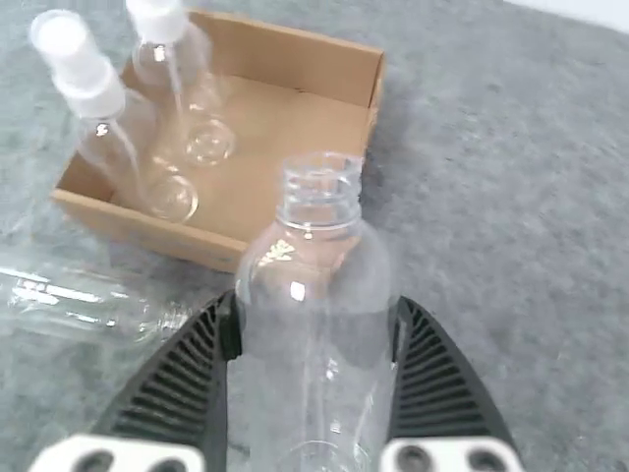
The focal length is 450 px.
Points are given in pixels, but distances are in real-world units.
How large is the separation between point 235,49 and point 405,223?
171mm

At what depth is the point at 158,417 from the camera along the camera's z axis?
0.284ft

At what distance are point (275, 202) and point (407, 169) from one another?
9.3 centimetres

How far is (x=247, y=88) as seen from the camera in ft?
1.090

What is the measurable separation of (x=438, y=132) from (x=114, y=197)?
227mm

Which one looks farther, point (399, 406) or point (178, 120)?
point (178, 120)

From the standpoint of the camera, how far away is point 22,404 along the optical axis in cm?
25.0

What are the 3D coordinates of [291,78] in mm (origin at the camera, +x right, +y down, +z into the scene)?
(-14, -112, 325)

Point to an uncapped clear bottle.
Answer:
(314,266)

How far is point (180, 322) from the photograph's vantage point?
26.7 cm

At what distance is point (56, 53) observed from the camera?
0.556 ft

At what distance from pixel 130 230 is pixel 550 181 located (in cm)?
27.2

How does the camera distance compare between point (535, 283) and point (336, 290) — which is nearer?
point (336, 290)

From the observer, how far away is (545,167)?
1.011ft

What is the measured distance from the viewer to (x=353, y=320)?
12.1cm

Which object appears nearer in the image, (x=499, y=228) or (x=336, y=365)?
(x=336, y=365)

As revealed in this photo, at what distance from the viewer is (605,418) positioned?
0.247 metres

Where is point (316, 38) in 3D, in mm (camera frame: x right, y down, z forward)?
(4, -126, 290)
